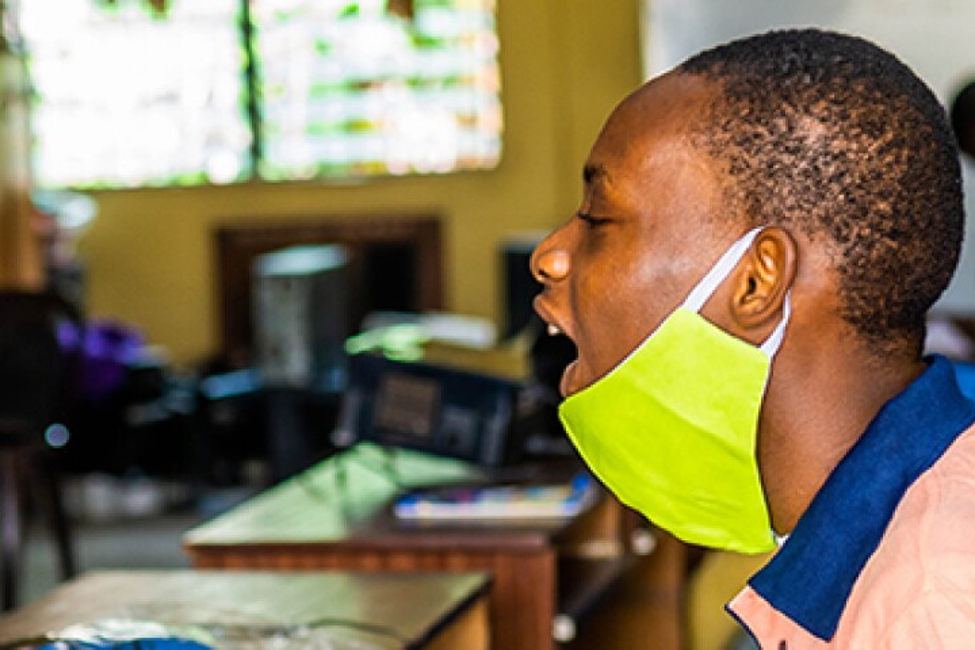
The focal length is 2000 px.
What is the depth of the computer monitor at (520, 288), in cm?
640.6
